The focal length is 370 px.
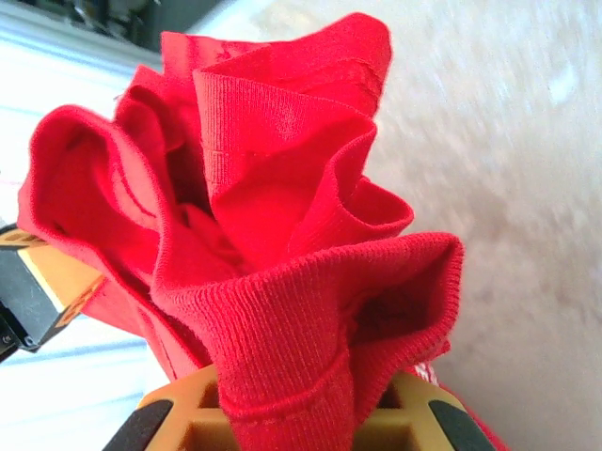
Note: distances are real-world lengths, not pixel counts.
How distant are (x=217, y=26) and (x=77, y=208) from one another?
45.9 centimetres

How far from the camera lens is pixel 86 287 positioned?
0.601 feet

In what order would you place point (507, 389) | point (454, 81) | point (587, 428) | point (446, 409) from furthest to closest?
point (454, 81), point (507, 389), point (587, 428), point (446, 409)

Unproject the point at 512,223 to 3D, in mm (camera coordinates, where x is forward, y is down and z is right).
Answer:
(206, 0, 120)

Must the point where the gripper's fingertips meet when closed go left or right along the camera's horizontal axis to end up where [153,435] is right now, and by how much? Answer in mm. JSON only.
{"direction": "left", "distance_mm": 22}

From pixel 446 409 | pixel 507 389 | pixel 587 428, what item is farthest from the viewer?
pixel 507 389

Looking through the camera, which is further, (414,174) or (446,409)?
(414,174)

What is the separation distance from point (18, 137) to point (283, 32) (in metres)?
0.490

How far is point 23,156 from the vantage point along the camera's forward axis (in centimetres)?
60.3

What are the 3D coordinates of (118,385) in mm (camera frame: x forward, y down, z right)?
(721, 319, -353)

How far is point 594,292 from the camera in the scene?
0.176 meters

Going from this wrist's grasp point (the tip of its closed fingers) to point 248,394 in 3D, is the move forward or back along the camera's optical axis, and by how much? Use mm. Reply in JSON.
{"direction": "back", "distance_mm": 39}

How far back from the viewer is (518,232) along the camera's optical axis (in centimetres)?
20.3

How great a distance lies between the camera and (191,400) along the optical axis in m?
0.064

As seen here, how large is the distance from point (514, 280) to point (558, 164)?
0.214ft

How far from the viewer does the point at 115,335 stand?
2.324 ft

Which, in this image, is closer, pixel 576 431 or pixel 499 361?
pixel 576 431

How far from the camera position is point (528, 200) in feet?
0.658

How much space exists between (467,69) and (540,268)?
0.128m

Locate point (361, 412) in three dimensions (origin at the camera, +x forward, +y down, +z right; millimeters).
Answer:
(60, 31, 10)

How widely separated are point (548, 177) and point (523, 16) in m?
0.093

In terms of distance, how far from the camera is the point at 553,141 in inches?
7.57

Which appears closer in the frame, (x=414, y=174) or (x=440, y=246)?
(x=440, y=246)

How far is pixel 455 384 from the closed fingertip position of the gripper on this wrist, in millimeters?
177

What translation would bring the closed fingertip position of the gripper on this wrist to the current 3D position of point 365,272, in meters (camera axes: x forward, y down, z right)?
(-0.028, -0.025, 0.011)

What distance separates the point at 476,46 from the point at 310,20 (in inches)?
7.16

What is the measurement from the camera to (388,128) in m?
0.276
